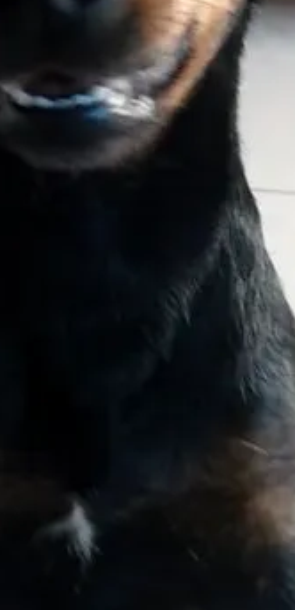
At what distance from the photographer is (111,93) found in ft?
2.76

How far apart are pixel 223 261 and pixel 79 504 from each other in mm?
145

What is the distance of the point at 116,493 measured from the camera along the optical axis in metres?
0.90

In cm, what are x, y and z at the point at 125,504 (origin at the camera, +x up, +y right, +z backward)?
(-10, -1, -91)

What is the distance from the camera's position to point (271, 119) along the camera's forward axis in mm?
2181

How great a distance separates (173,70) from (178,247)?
11 cm

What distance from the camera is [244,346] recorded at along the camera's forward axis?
93cm

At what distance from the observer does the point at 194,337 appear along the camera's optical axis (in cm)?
92

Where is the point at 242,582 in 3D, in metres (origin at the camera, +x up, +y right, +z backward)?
(-0.14, 0.05, -0.93)

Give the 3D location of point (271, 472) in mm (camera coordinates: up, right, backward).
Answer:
(-84, 62, -916)

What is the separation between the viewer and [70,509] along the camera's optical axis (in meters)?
0.90

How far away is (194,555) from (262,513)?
4 centimetres

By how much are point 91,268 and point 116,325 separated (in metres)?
0.03

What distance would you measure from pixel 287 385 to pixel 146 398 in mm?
81

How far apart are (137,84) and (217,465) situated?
197 mm

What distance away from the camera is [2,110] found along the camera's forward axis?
861mm

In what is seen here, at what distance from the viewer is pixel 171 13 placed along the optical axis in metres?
0.82

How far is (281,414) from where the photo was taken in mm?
928
